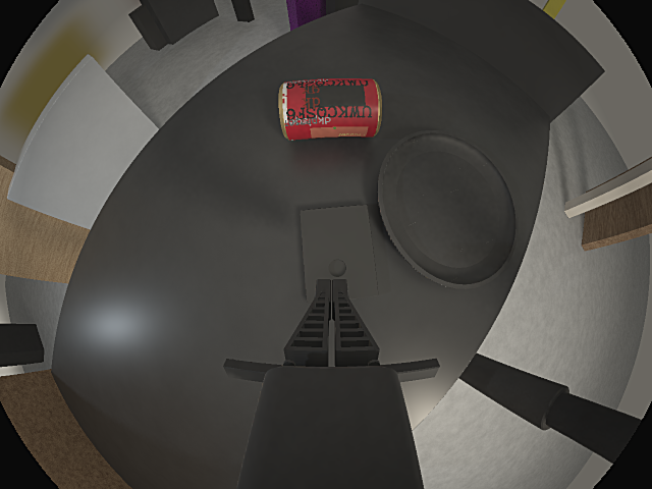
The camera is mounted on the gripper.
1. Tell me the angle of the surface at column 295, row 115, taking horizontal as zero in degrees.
Approximately 55°
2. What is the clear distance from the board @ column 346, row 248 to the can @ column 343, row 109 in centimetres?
Approximately 8.3 cm
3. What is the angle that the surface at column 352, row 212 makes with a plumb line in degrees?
Approximately 90°
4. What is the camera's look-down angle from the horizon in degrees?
Approximately 79°
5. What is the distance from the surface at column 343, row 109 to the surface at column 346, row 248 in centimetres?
Approximately 14.6 cm
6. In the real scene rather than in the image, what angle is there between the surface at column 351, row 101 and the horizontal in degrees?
Approximately 34°
